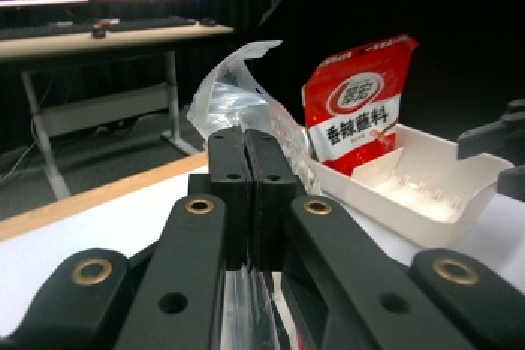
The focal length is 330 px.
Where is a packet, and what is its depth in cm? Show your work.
Pixel: (353, 88)
Endpoints: (336, 168), (366, 45)
Apparent size = sqrt((366 - 336)^2 + (168 - 45)^2) = 127 px
Physical size: about 17.3 cm
Distance from the camera = focal length * physical size / apparent size = 330 * 17.3 / 127 = 45.0 cm
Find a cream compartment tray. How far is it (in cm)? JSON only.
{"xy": [424, 190], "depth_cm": 50.6}
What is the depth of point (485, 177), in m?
0.432
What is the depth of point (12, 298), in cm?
34.1
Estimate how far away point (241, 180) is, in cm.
8.5
